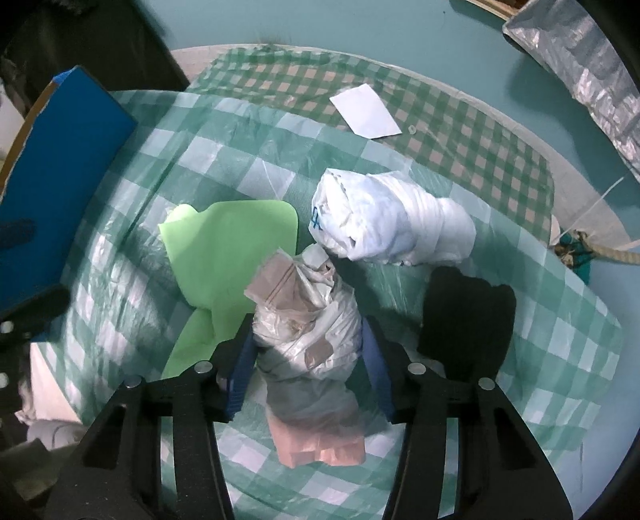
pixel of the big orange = No big orange visible.
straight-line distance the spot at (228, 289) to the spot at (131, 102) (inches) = 11.4
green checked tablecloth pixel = (224, 168)
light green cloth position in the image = (232, 248)
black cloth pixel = (468, 316)
